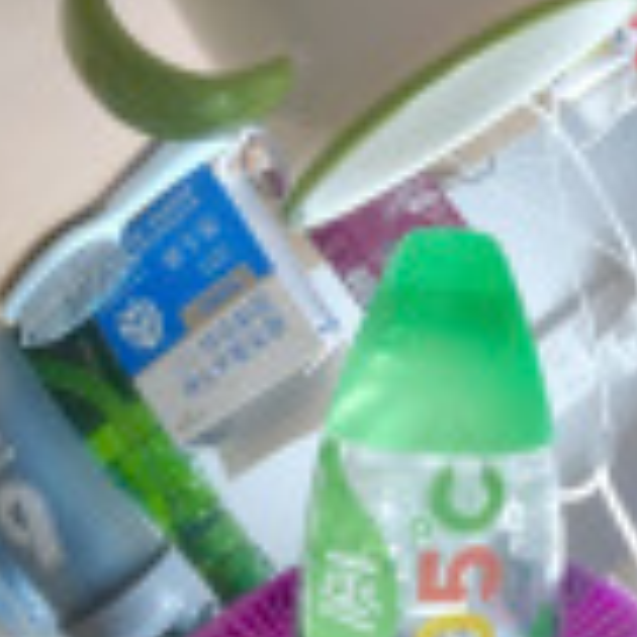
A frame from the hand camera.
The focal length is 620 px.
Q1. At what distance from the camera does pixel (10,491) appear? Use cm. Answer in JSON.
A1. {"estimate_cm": 30}

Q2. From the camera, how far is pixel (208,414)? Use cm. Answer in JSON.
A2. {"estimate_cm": 35}

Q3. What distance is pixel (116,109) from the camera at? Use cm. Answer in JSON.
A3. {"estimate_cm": 9}

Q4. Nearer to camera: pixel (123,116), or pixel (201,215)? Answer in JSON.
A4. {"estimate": "pixel (123,116)"}

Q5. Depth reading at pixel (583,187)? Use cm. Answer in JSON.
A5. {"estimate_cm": 61}

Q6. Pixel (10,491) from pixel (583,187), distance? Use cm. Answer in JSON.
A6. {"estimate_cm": 60}

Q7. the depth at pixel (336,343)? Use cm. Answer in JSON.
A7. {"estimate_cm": 36}

